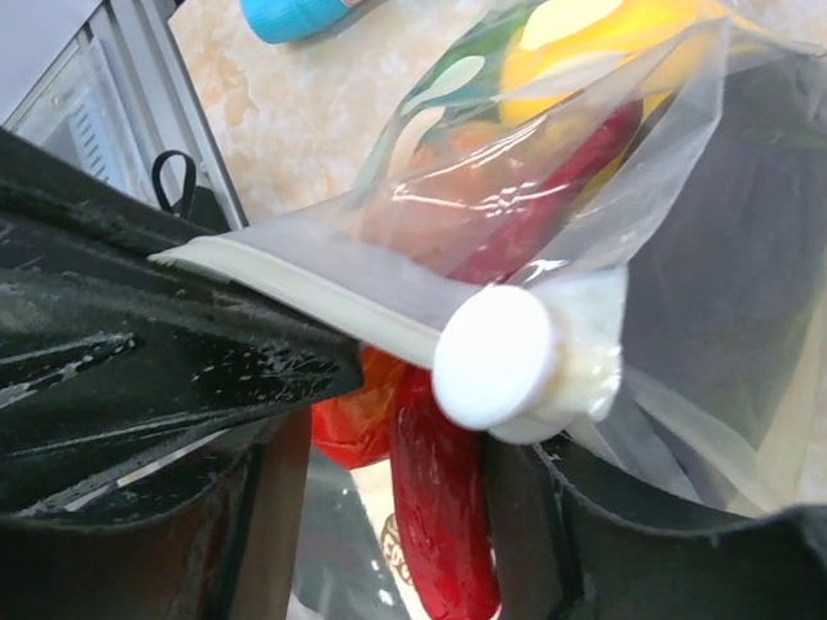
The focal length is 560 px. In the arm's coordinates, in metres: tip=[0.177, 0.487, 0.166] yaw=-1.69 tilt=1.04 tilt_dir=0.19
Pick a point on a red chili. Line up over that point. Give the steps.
Red chili: pixel (436, 448)
Spot straight below the gripper: (396, 390)
Offset right in the picture ≈ 0.014 m
Offset up in the picture ≈ -0.014 m
Picture right, in the arm's axes = (cos(yaw), sin(yaw)) = (cos(-1.69), sin(-1.69)) = (-0.119, -0.993)
Picture up, in the arm's axes = (-sin(yaw), cos(yaw)) = (0.993, -0.119)
Move = offset right × picture right + offset up × picture up = 0.014 × (-0.119, -0.993) + (-0.014) × (0.993, -0.119) = (-0.016, -0.012) m
New position = tip + move = (0.177, 0.487) + (-0.016, -0.012) = (0.161, 0.475) m
Length of the move = √((-0.016)² + (-0.012)²) = 0.02000 m
Lined up before moving (within 0.02 m)? 0.02000 ≥ 0.02, so no
